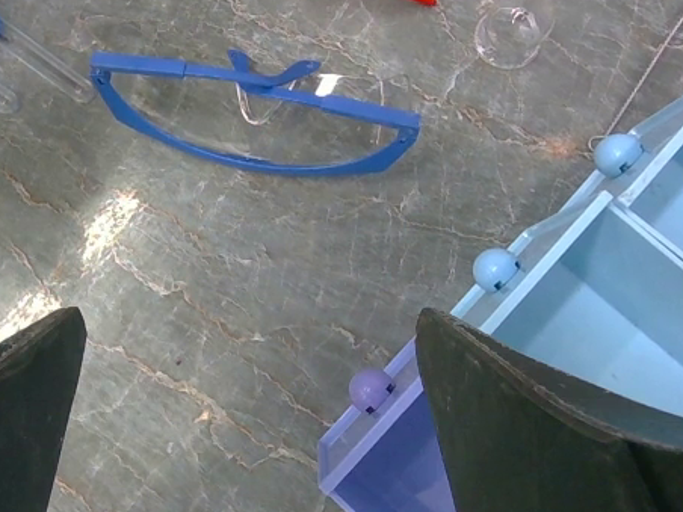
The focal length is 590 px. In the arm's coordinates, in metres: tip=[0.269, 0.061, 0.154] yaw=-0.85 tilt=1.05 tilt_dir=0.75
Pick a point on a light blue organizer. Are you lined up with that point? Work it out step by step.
Light blue organizer: pixel (636, 265)
Spot straight below the gripper: (266, 340)
Error right in the picture ≈ 0.149 m
Error up in the picture ≈ 0.026 m
Picture right, in the arm's axes = (cos(yaw), sin(yaw)) = (cos(-0.85), sin(-0.85)) = (0.660, -0.751)
Picture up, in the arm's axes = (-sin(yaw), cos(yaw)) = (0.751, 0.660)
Move = error right × picture right + error up × picture up = 0.149 × (0.660, -0.751) + 0.026 × (0.751, 0.660) = (0.118, -0.095) m
Goal = tip + move = (0.269, 0.061) + (0.118, -0.095) = (0.387, -0.034) m
Distance to move = √(0.118² + (-0.095)²) = 0.151 m
Lined up (within 0.02 m)? 0.151 ≥ 0.02, so no
